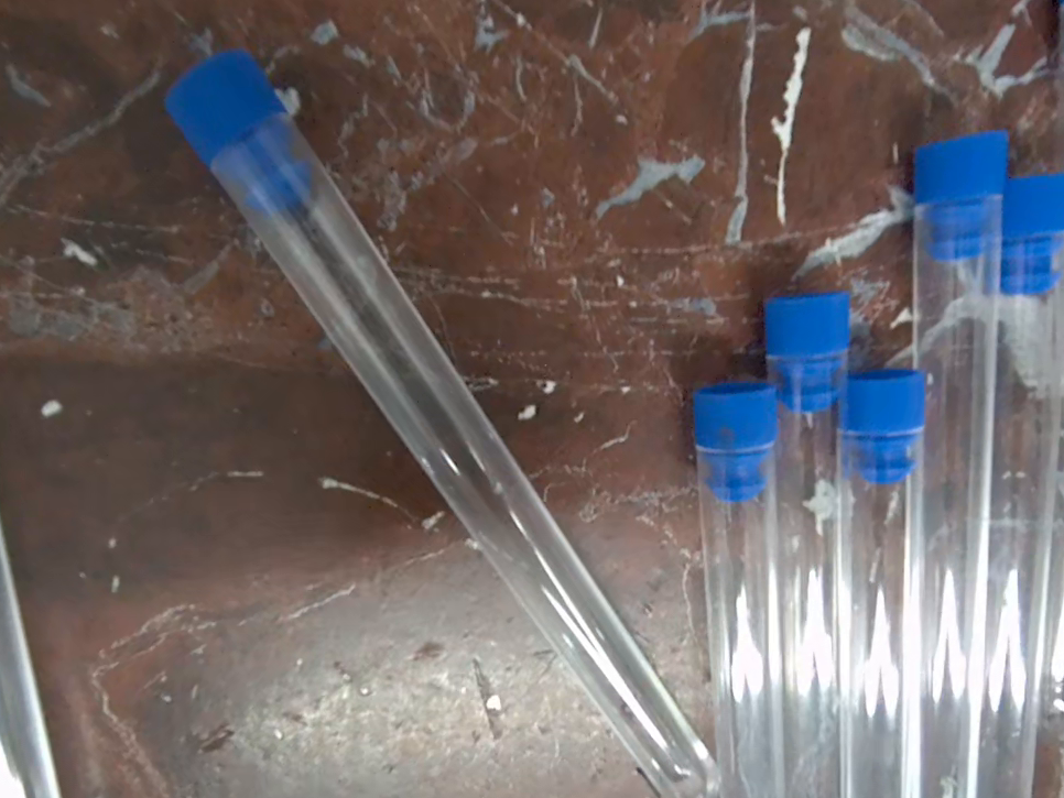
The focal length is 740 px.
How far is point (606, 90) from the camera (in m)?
0.13
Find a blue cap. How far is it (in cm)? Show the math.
Location: (737, 407)
Edge pixels: (734, 382), (734, 501)
Span in pixels = 501 - 382 = 119 px
Physical span: about 2.1 cm
Distance = focal length * physical span / span in pixels = 740 * 2.1 / 119 = 13.1 cm
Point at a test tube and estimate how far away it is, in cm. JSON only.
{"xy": [223, 105], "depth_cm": 11.3}
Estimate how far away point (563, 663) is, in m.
0.16
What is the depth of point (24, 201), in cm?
12.3
